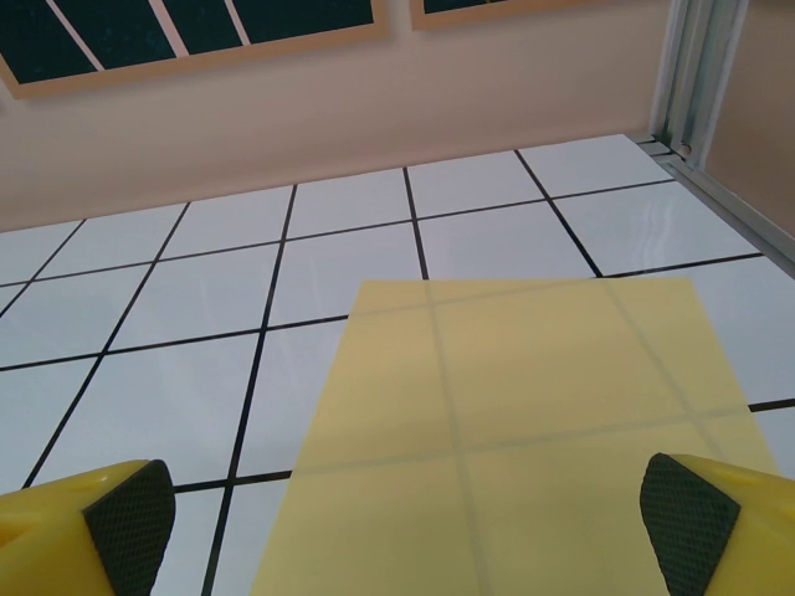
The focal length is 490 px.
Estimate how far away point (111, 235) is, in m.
0.42
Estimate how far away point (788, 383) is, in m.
0.21
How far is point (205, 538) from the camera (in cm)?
19.5
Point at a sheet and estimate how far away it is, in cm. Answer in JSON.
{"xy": [497, 411], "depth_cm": 22.4}
